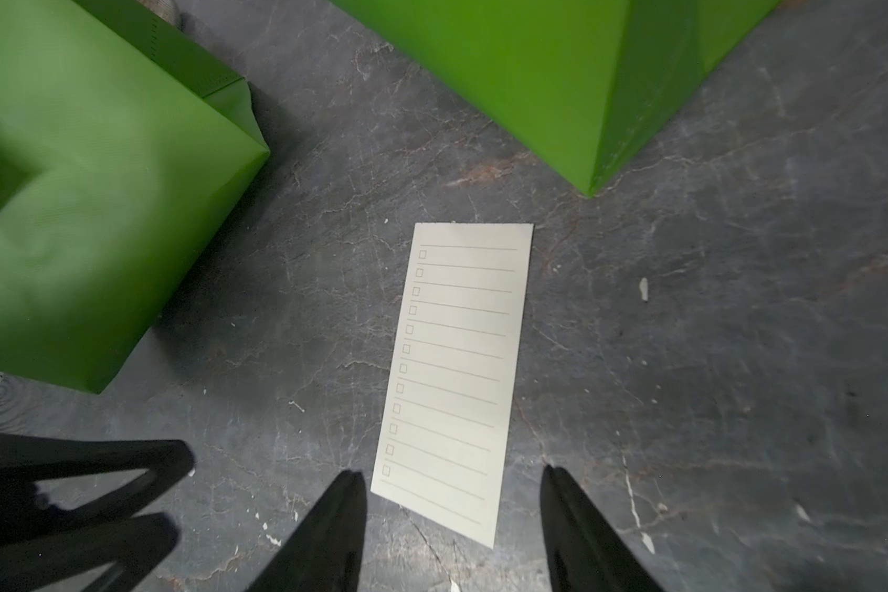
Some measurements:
Input: What is the lateral distance, with direction, from the gripper tips to the white receipt located at (442, 440), in millimetres? Roughly is fine. Count right as positive.
Output: -6
Input: Along the gripper's forward direction, how far do the fingertips have left to the white receipt located at (442, 440), in millimetres? Roughly is fine.
Output: 62
